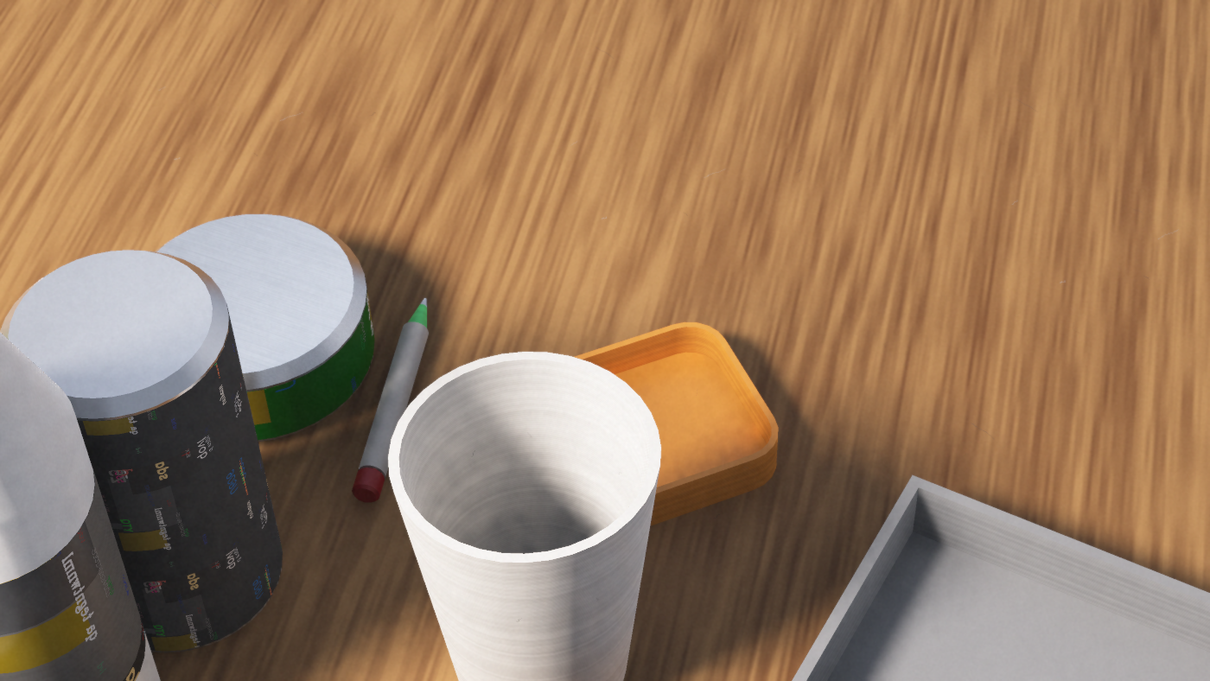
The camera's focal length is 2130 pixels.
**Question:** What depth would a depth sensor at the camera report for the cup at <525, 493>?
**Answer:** 655mm

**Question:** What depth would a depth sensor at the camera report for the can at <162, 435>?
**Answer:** 600mm

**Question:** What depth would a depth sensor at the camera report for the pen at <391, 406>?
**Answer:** 733mm

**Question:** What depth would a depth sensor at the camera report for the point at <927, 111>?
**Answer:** 843mm

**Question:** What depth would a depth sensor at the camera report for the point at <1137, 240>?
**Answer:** 792mm

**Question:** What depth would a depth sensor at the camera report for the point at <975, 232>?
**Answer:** 797mm

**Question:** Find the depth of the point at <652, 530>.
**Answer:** 706mm

